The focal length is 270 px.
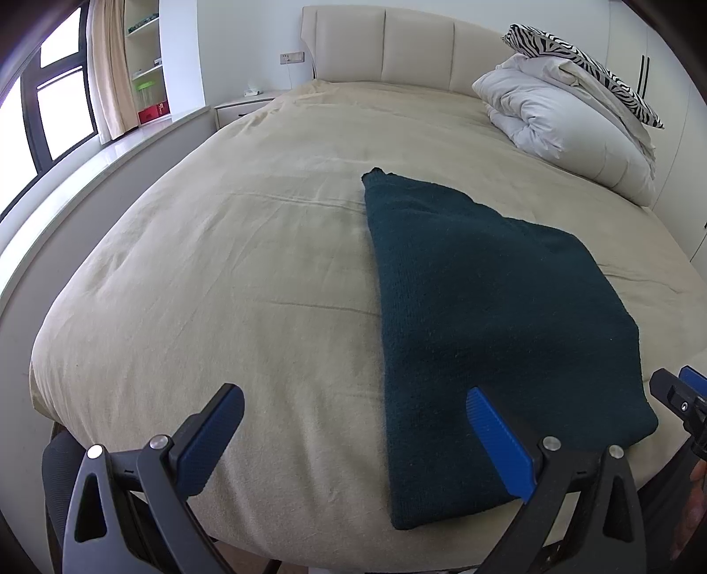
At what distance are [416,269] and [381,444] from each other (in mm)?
107

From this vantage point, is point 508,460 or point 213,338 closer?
point 508,460

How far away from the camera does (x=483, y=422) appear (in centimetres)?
9.1

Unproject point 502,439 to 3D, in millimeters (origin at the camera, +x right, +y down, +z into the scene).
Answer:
(51, 47, 75)

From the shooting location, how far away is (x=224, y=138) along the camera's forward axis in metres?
0.44

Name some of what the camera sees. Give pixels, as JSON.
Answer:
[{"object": "white folded duvet", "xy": [561, 128]}, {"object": "cream padded headboard", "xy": [398, 49]}, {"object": "zebra-pattern pillow", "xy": [586, 63]}]

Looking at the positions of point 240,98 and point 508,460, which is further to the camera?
point 240,98

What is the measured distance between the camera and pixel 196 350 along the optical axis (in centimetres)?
15.5

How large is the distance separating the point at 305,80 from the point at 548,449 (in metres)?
2.12

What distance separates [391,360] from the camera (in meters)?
0.14

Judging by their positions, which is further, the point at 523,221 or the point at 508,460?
the point at 523,221

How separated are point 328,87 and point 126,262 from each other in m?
1.38

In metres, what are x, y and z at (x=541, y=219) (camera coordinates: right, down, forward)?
(0.252, -0.115, 0.288)

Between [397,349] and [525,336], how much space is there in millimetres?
81

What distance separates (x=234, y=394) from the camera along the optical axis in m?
0.10

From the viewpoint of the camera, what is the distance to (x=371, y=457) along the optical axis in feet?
0.41

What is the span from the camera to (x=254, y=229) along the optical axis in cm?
23.4

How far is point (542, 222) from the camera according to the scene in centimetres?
28.3
